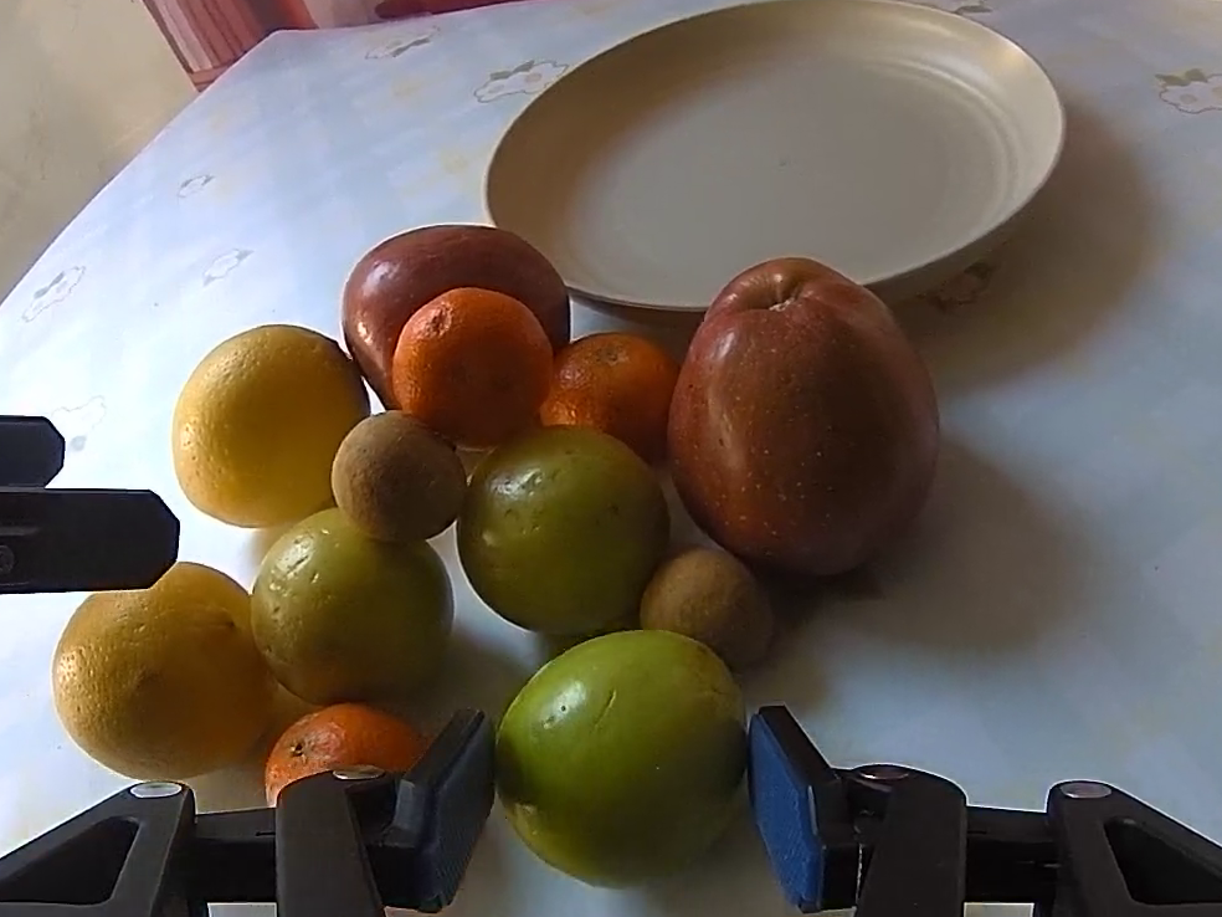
How much is the width of the green fruit located at (564, 528)? Tell me briefly.
Just about 1.7 inches.
Which one's further back, the green fruit located at (564, 528) or the cream plate? Answer in a sentence.
That would be the cream plate.
